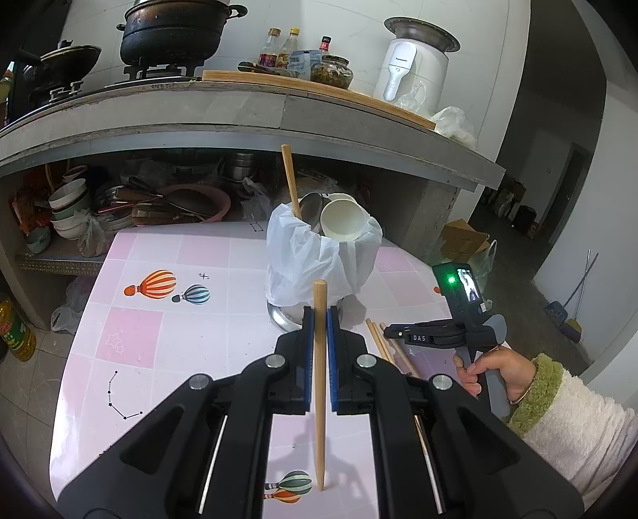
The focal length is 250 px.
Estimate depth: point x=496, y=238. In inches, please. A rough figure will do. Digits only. 104
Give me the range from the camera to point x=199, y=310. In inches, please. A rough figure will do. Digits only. 13
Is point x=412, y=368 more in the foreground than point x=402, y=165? yes
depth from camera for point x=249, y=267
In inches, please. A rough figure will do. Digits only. 17
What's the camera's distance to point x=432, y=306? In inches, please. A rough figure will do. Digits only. 18
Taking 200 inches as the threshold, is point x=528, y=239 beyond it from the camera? no
